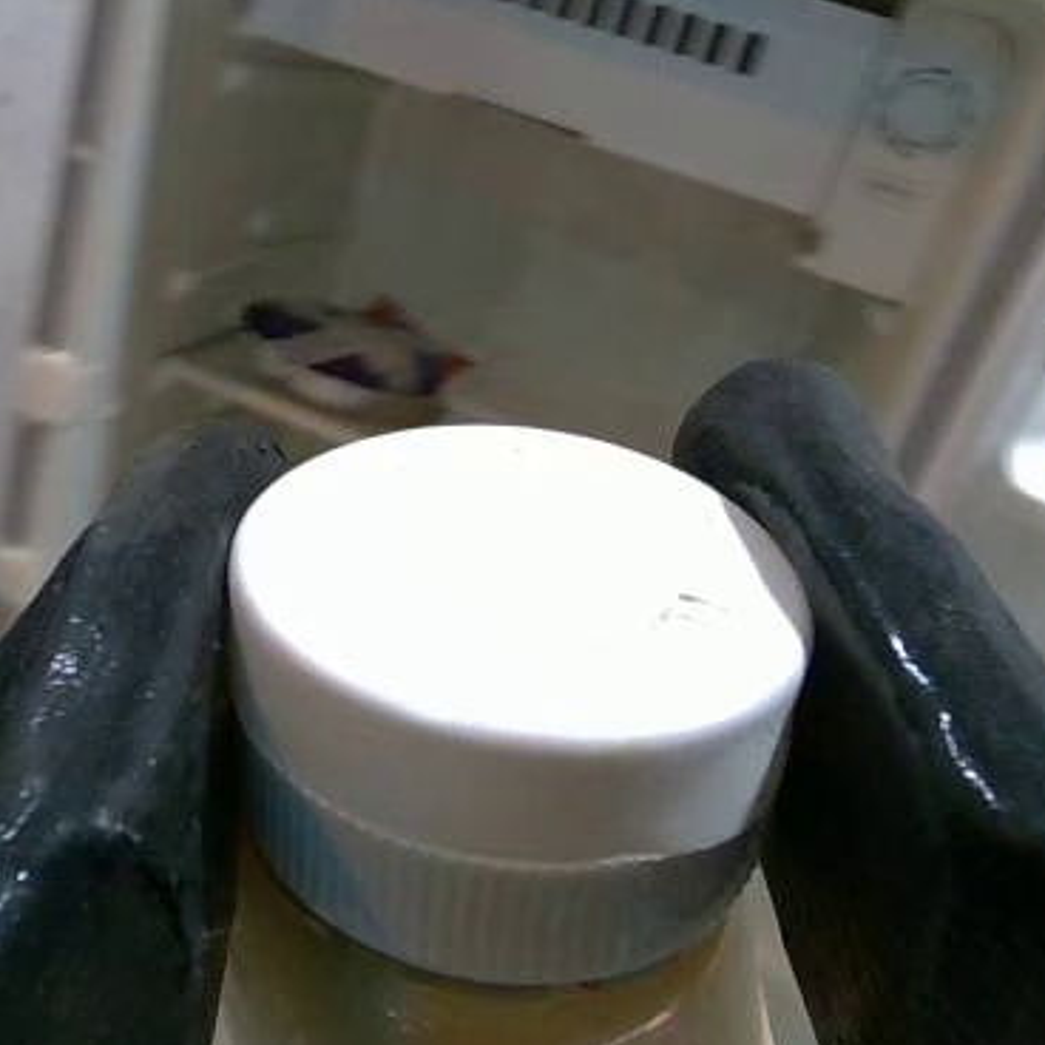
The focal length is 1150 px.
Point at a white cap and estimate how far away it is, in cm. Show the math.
Pixel: (523, 640)
Endpoints: (237, 704), (790, 704)
Apparent span = 790 − 237 = 553 px
Actual span ≈ 3.1 cm
Depth = focal length × actual span / apparent span = 1150 × 3.1 / 553 = 6.4 cm
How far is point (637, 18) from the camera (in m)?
0.560
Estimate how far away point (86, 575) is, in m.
0.068
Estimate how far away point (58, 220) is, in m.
0.608
